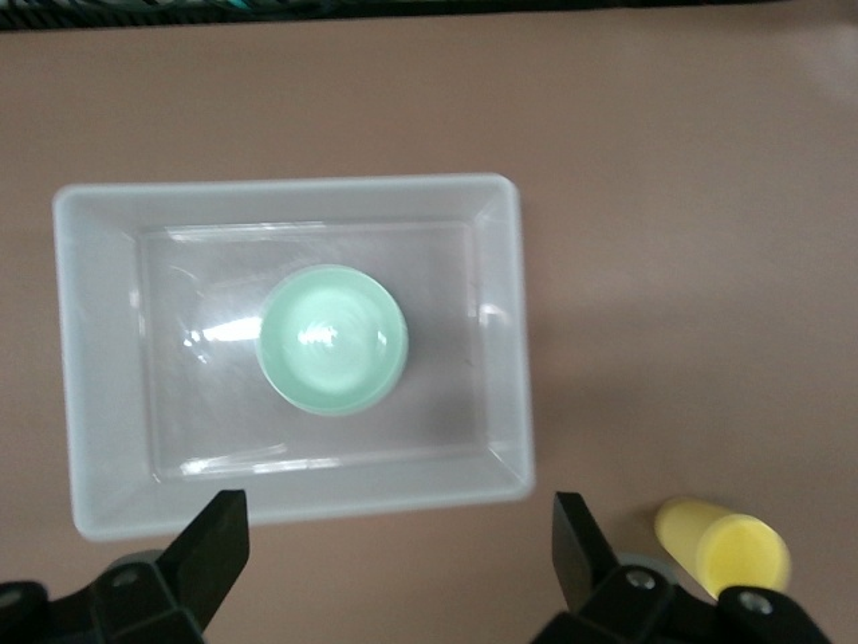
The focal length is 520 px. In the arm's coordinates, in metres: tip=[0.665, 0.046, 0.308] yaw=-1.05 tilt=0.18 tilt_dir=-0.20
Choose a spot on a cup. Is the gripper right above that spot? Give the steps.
Cup: pixel (721, 546)
Going straight down, the gripper lands at: (383, 411)
Offset right in the image ~ 0.277 m
Offset up in the image ~ -0.115 m
Image right, in the arm's axes = (cos(yaw), sin(yaw)) = (cos(-1.05), sin(-1.05)) = (0.498, -0.867)
Image up, in the arm's axes = (-sin(yaw), cos(yaw)) = (0.867, 0.498)
Move = offset right * image right + offset up * image up = 0.277 * (0.498, -0.867) + (-0.115) * (0.867, 0.498) = (0.038, -0.297) m
New position = tip + move = (0.665, 0.046) + (0.038, -0.297) = (0.703, -0.251) m
Distance to move = sqrt(0.038**2 + (-0.297)**2) = 0.299 m
Lined up (within 0.02 m)? 0.299 >= 0.02, so no
